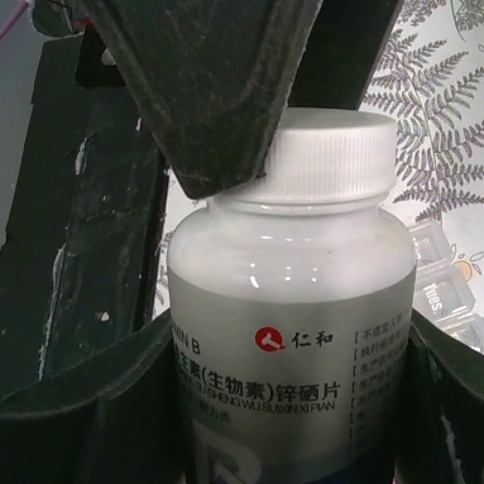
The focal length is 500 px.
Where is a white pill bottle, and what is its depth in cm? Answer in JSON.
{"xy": [291, 284], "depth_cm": 8.1}
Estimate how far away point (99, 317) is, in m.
0.336
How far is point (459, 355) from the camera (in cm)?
9.5
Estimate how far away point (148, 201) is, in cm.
35.7
